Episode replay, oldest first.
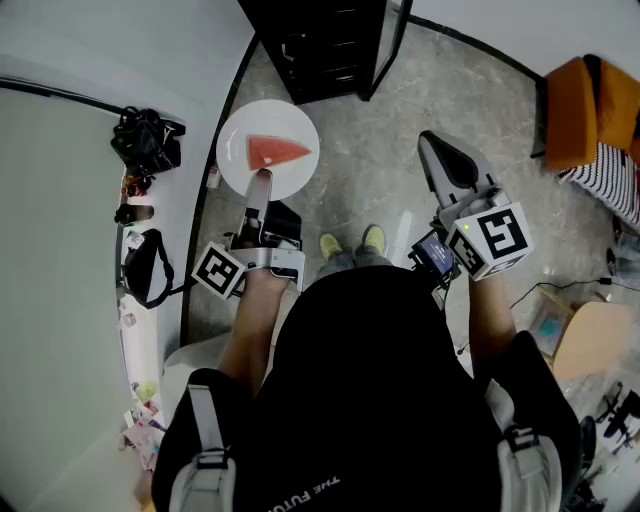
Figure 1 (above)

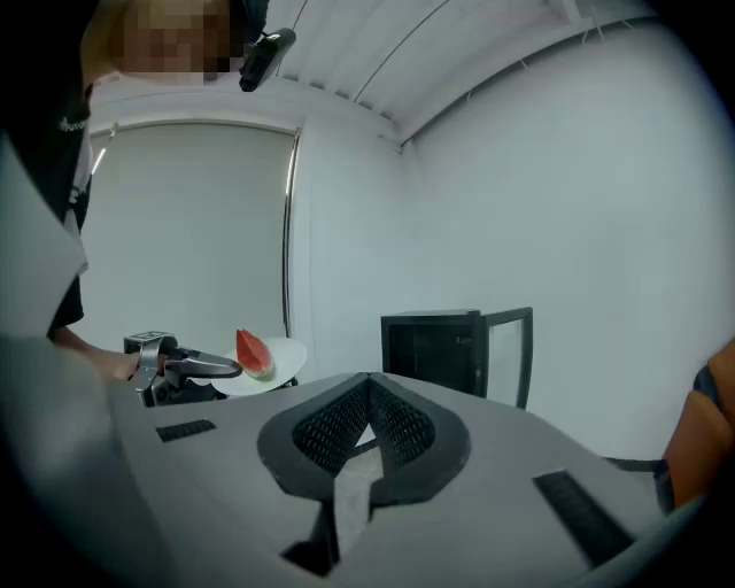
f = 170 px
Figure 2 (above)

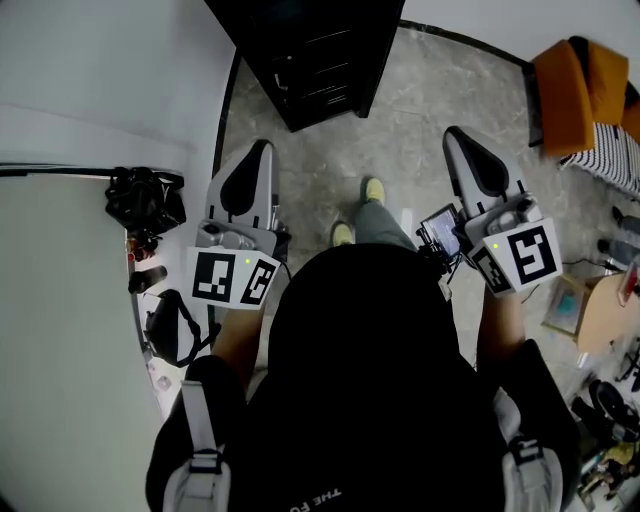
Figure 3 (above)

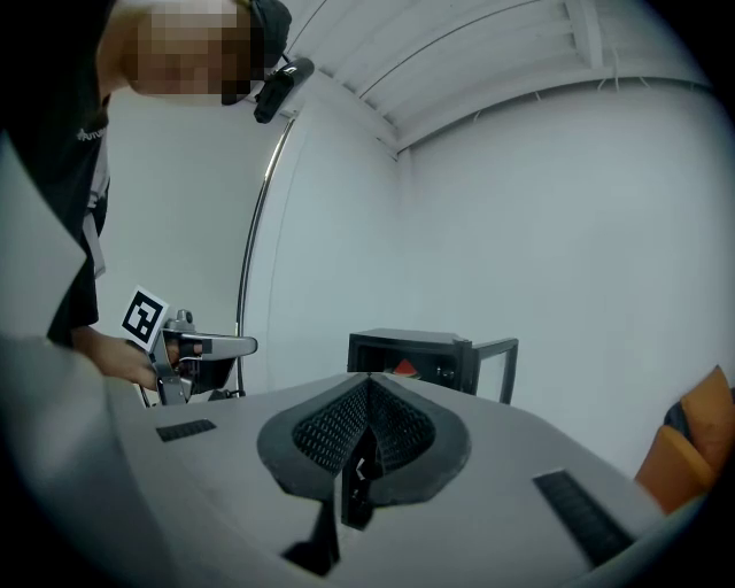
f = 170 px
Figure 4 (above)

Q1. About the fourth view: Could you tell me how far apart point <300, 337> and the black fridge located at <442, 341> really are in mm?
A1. 661

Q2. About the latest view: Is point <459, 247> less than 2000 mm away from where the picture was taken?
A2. yes

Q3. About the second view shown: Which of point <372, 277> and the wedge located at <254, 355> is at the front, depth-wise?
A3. wedge located at <254, 355>

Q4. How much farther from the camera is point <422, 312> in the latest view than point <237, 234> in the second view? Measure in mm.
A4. 331

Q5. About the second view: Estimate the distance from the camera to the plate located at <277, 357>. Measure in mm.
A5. 249

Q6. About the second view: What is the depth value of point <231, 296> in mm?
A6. 850

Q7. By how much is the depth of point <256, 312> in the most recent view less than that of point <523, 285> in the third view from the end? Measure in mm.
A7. 158

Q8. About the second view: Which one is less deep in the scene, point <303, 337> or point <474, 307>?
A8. point <303, 337>

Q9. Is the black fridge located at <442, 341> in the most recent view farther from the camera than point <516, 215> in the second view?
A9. no

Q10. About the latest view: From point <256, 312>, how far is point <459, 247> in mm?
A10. 1236

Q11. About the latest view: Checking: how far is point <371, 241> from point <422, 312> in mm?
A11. 616

